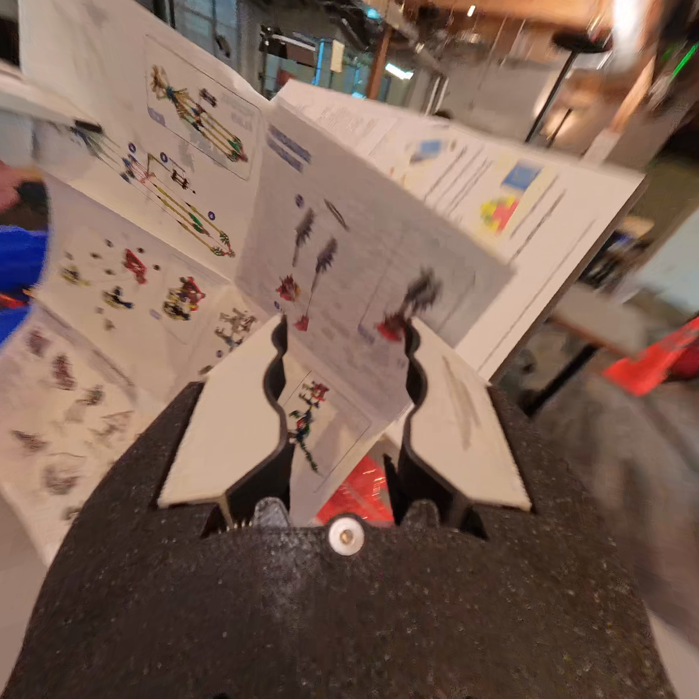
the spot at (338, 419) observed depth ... 0.23 m
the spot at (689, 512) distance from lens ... 1.52 m
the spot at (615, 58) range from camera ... 3.84 m
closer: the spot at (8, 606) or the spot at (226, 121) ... the spot at (226, 121)
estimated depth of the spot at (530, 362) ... 2.23 m
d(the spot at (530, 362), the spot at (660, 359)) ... 0.95 m
